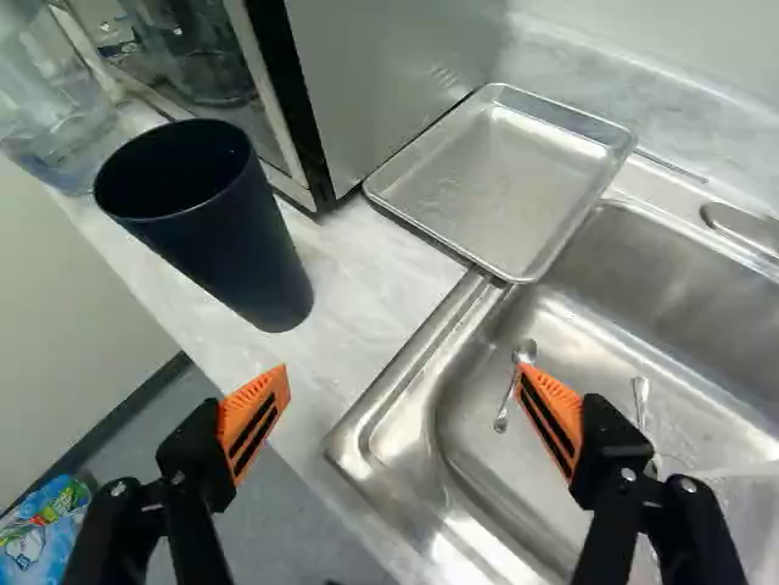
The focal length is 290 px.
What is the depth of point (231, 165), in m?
0.206
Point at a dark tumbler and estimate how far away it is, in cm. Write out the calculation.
Position in the image: (185, 185)
Endpoints: (181, 271), (261, 167)
Size in pixels = √((261 - 181)² + (271 - 167)²) = 131 px
True size ≈ 8.4 cm
Distance from the camera = focal length · true size / size in pixels = 290 · 8.4 / 131 = 18.6 cm
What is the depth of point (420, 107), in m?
0.362
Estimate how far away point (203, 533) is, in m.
0.087
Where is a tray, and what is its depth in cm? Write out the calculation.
Position in the image: (502, 179)
Endpoints: (433, 125), (584, 216)
Size in pixels = √((584 - 433)² + (216 - 125)²) = 176 px
True size ≈ 23.6 cm
Distance from the camera = focal length · true size / size in pixels = 290 · 23.6 / 176 = 38.9 cm
